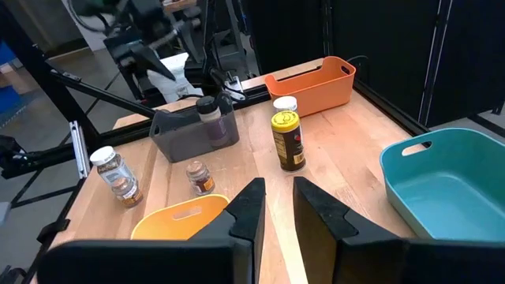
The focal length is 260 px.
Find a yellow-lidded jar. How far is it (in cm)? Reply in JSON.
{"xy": [286, 118], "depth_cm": 43.4}
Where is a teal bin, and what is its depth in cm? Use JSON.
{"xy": [444, 180], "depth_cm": 38.4}
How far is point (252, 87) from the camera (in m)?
0.77
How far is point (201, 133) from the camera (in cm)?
56.2
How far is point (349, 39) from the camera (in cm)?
129.0
